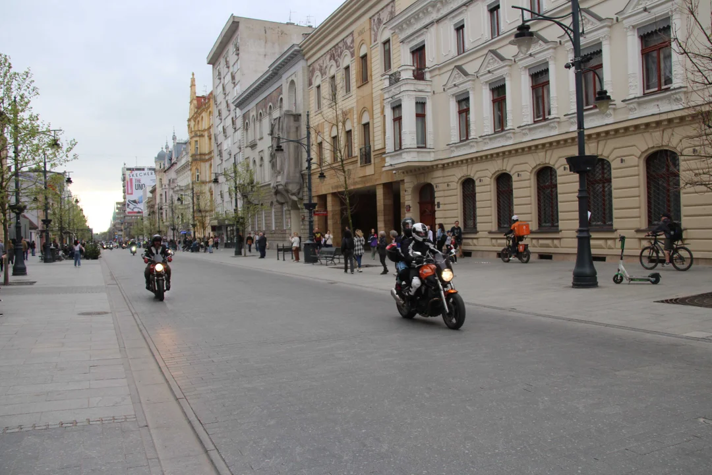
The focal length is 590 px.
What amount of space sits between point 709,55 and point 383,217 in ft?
82.3

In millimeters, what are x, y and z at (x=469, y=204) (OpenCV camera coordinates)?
(5283, -1556, 27703)

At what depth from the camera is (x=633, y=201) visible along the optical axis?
19.3m

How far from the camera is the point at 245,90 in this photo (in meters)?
56.7

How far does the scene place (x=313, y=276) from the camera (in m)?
21.2

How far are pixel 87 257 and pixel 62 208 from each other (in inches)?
277

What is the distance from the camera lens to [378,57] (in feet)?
112

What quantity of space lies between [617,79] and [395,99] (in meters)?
12.3

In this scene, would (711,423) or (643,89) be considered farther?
(643,89)

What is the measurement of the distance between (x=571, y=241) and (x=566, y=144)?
358cm

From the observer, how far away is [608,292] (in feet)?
41.1

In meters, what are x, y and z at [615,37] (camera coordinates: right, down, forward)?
(8.60, -6.61, 19.66)

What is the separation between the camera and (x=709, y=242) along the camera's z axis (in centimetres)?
1716

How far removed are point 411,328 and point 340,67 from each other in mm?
32362

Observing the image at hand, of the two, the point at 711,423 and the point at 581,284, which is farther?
the point at 581,284

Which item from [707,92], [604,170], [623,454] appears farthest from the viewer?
[604,170]

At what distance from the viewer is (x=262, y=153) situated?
2133 inches

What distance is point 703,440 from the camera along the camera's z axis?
13.2 ft

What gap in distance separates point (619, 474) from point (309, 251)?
25.3 meters

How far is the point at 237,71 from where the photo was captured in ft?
202

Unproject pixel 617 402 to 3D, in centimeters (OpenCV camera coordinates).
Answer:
(218, 138, 494)

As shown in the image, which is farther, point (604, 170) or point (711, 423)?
point (604, 170)

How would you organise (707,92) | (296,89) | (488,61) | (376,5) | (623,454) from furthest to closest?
(296,89) > (376,5) > (488,61) > (707,92) > (623,454)
